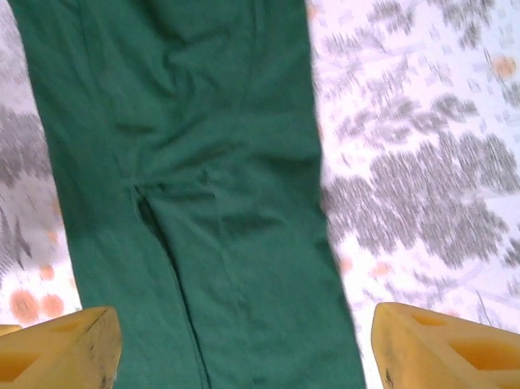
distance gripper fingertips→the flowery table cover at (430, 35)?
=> ~28.5 centimetres
